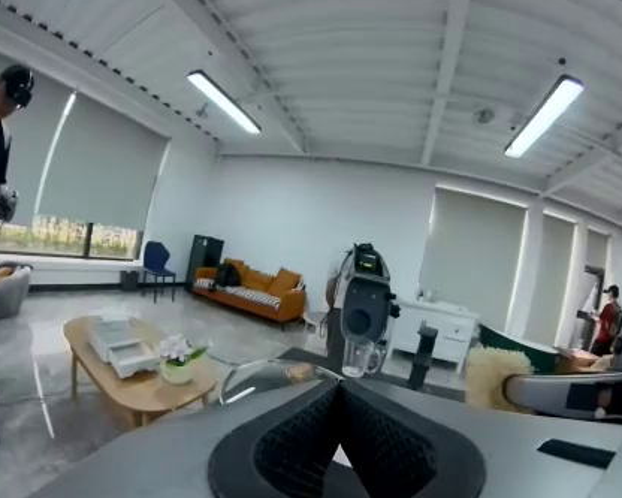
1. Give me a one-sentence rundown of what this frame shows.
A wide-angle view from a gripper with dark jaws, looking across a bright room with a couch, a low wooden table, covered windows and a couple of people near the edges.
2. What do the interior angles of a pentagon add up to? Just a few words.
540 degrees
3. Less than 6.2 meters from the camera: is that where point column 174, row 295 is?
Yes
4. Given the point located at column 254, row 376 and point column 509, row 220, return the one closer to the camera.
The point located at column 254, row 376
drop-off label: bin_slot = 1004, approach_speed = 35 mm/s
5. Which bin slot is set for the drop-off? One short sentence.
The bin slot is set to 1004.
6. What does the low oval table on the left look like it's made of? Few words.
Light-coloured wood
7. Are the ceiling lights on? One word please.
Yes
